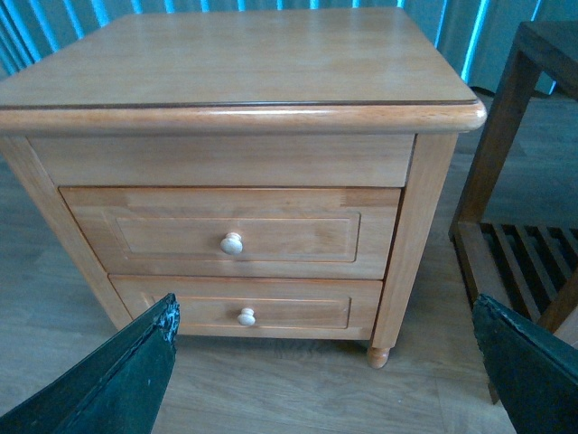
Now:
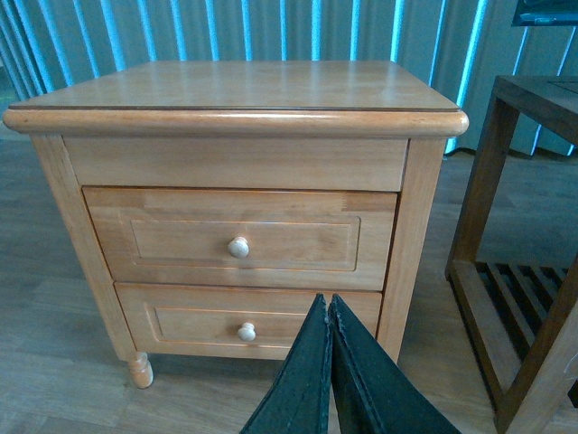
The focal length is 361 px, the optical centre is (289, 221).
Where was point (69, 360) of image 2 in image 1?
[77, 333]
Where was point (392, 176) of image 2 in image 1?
[396, 172]
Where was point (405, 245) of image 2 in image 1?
[408, 238]
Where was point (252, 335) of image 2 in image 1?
[252, 321]
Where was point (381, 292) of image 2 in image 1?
[382, 280]
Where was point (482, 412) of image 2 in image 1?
[478, 378]
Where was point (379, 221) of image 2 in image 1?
[381, 216]
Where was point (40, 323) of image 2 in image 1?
[45, 296]
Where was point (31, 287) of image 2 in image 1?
[32, 258]
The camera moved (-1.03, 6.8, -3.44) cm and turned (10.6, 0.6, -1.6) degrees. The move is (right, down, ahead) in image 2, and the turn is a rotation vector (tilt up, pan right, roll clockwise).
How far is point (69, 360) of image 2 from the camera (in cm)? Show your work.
In image 1: (77, 333)
Lens distortion: small
Corrected for the turn = (77, 333) rotated by (-10.6, -0.6, 1.6) degrees = (51, 406)
Disparity in y = 406 − 360 = 46 px
Pixels from centre = 406 − 221 = 185 px
Depth = (focal length × move down − pixels from centre × move ahead) ÷ disparity = (361 × 6.8 − 185 × (-3.44)) ÷ 46 = (2454.8 − (-636.4)) ÷ 46 = 3091.2 ÷ 46 = 67.2 cm
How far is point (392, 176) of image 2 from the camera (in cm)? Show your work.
In image 1: (396, 172)
Lens distortion: small
Corrected for the turn = (396, 172) rotated by (-10.6, -0.6, 1.6) degrees = (392, 242)
Disparity in y = 242 − 176 = 66 px
Pixels from centre = 242 − 221 = 21 px
Depth = (focal length × move down − pixels from centre × move ahead) ÷ disparity = (361 × 6.8 − 21 × (-3.44)) ÷ 66 = (2454.8 − (-72.24)) ÷ 66 = 2527.04 ÷ 66 = 38.3 cm
